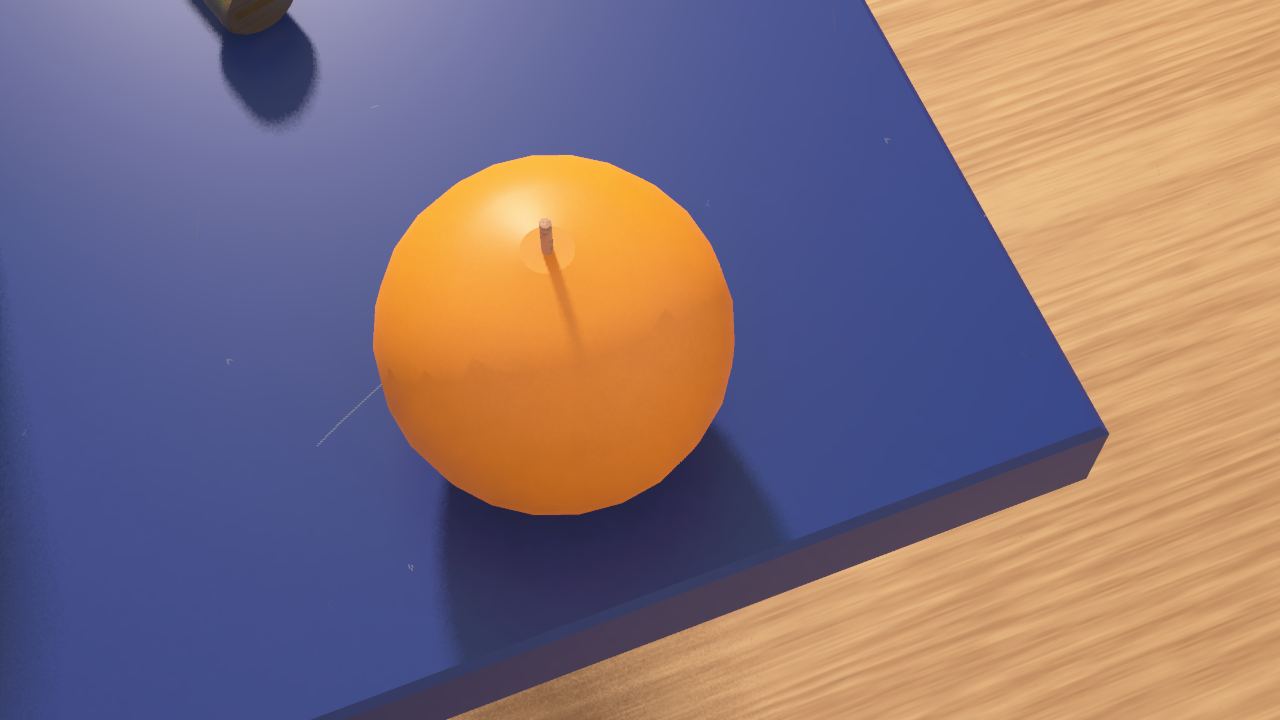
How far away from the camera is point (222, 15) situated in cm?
48.1

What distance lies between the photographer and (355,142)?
479mm

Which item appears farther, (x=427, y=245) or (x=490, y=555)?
(x=490, y=555)

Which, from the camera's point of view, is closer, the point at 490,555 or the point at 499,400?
the point at 499,400

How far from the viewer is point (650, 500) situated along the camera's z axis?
433 millimetres

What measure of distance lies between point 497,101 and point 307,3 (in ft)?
0.20

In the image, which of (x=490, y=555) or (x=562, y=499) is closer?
(x=562, y=499)

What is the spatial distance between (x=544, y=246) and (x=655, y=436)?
4.6cm

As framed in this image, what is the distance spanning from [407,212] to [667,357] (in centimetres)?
11.5

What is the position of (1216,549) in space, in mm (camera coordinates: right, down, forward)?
(404, 133, 1307)

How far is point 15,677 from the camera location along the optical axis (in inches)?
16.26

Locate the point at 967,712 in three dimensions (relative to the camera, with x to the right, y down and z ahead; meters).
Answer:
(0.220, 0.237, 1.253)

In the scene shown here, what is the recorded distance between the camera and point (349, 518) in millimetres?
431

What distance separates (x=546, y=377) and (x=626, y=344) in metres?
0.02

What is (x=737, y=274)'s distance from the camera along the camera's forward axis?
461 millimetres

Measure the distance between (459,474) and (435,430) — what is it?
0.01 meters

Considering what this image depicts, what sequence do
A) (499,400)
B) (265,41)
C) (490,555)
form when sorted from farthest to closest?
(265,41) > (490,555) > (499,400)

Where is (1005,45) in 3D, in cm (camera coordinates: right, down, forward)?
(29.6, -25.4, 151.0)

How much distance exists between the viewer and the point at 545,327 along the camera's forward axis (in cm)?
37.3

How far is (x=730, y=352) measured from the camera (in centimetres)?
40.3

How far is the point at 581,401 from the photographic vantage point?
1.232 feet

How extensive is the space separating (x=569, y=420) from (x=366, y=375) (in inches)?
3.48

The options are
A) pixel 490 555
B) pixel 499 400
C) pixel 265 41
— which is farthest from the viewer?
pixel 265 41
